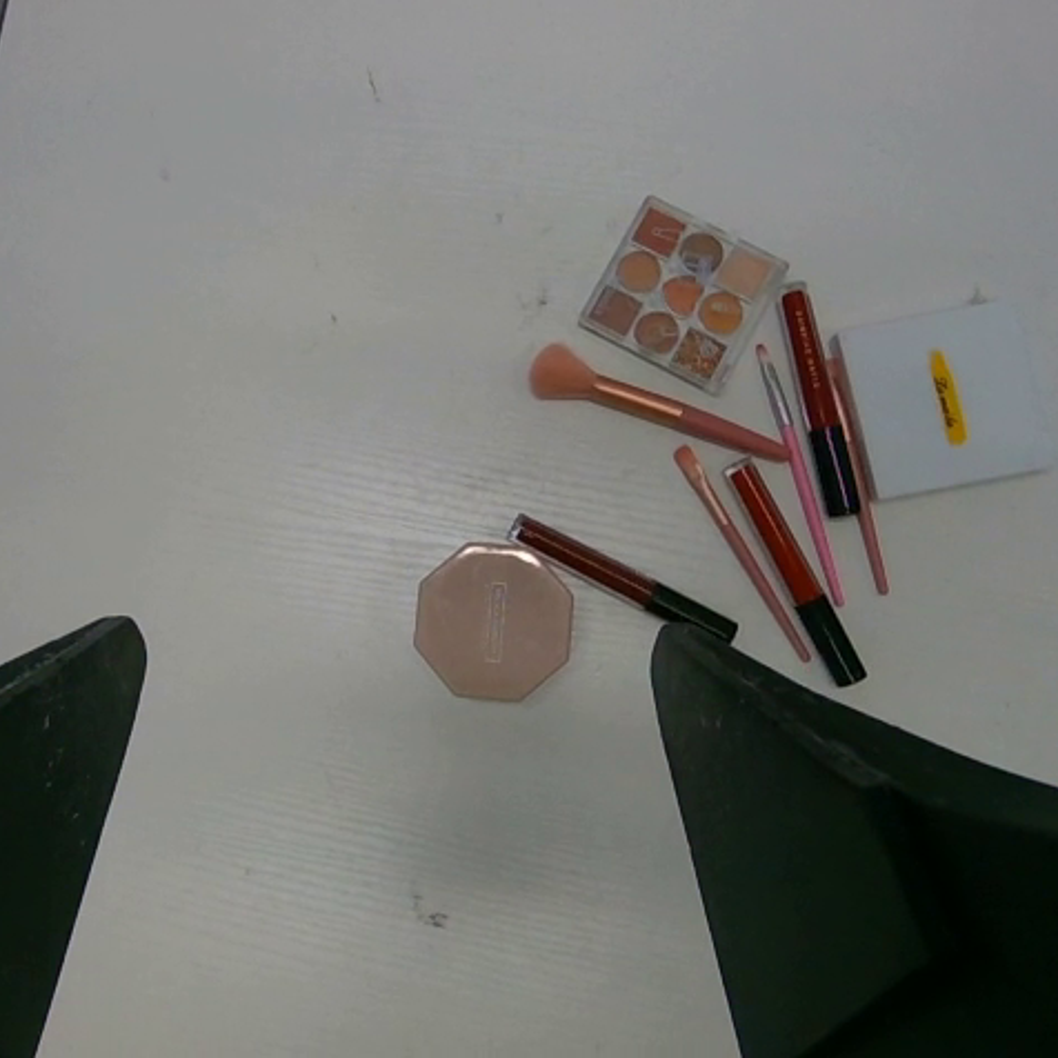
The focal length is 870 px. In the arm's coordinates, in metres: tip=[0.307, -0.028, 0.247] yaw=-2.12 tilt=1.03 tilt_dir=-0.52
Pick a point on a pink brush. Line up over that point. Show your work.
Pink brush: at (627, 396)
Spot straight below the gripper: (443, 652)
Gap right in the picture ≈ 0.079 m
Gap up in the picture ≈ 0.110 m
Picture right, in the arm's axes = (cos(yaw), sin(yaw)) = (cos(-2.12), sin(-2.12)) = (-0.522, -0.853)
Picture up, in the arm's axes = (-sin(yaw), cos(yaw)) = (0.853, -0.522)
Move = gap right * picture right + gap up * picture up = 0.079 * (-0.522, -0.853) + 0.110 * (0.853, -0.522) = (0.053, -0.125) m
Target = tip + move = (0.307, -0.028) + (0.053, -0.125) = (0.360, -0.153) m
Distance to move = sqrt(0.053^2 + (-0.125)^2) = 0.136 m
Lined up before the move (within 0.02 m)? 0.136 >= 0.02, so no
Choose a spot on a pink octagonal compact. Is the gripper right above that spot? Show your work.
Pink octagonal compact: at (494, 623)
Spot straight below the gripper: (443, 652)
Gap right in the picture ≈ 0.020 m
Gap up in the picture ≈ 0.013 m
Picture right, in the arm's axes = (cos(yaw), sin(yaw)) = (cos(-2.12), sin(-2.12)) = (-0.522, -0.853)
Picture up, in the arm's axes = (-sin(yaw), cos(yaw)) = (0.853, -0.522)
Move = gap right * picture right + gap up * picture up = 0.020 * (-0.522, -0.853) + 0.013 * (0.853, -0.522) = (0.001, -0.024) m
Target = tip + move = (0.307, -0.028) + (0.001, -0.024) = (0.308, -0.052) m
Distance to move = sqrt(0.001^2 + (-0.024)^2) = 0.024 m
Lined up (within 0.02 m)? 0.024 >= 0.02, so no
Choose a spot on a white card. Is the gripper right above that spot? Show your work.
White card: at (945, 398)
Spot straight below the gripper: (443, 652)
Gap right in the picture ≈ 0.211 m
Gap up in the picture ≈ 0.107 m
Picture right, in the arm's axes = (cos(yaw), sin(yaw)) = (cos(-2.12), sin(-2.12)) = (-0.522, -0.853)
Picture up, in the arm's axes = (-sin(yaw), cos(yaw)) = (0.853, -0.522)
Move = gap right * picture right + gap up * picture up = 0.211 * (-0.522, -0.853) + 0.107 * (0.853, -0.522) = (-0.019, -0.236) m
Target = tip + move = (0.307, -0.028) + (-0.019, -0.236) = (0.288, -0.264) m
Distance to move = sqrt((-0.019)^2 + (-0.236)^2) = 0.237 m
Lined up (within 0.02 m)? 0.237 >= 0.02, so no
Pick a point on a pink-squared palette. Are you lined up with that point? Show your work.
Pink-squared palette: at (687, 287)
Spot straight below the gripper: (443, 652)
Gap right in the picture ≈ 0.107 m
Gap up in the picture ≈ 0.159 m
Picture right, in the arm's axes = (cos(yaw), sin(yaw)) = (cos(-2.12), sin(-2.12)) = (-0.522, -0.853)
Picture up, in the arm's axes = (-sin(yaw), cos(yaw)) = (0.853, -0.522)
Move = gap right * picture right + gap up * picture up = 0.107 * (-0.522, -0.853) + 0.159 * (0.853, -0.522) = (0.080, -0.174) m
Target = tip + move = (0.307, -0.028) + (0.080, -0.174) = (0.387, -0.202) m
Distance to move = sqrt(0.080^2 + (-0.174)^2) = 0.192 m
Lined up (within 0.02 m)? 0.192 >= 0.02, so no
